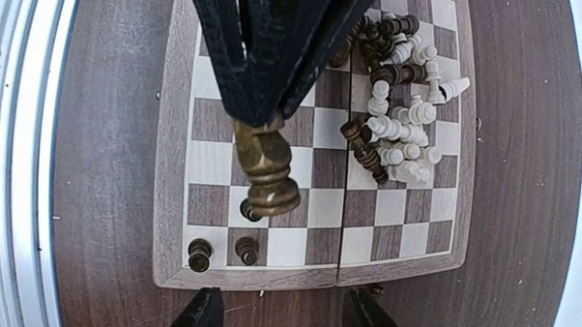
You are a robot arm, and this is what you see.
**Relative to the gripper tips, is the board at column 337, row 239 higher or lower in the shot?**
Higher

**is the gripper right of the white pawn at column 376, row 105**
No

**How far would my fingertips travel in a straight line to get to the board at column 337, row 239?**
0.164 m

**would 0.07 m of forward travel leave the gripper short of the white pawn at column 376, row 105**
Yes

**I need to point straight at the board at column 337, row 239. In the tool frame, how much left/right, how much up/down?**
0.045 m to the right and 0.090 m down

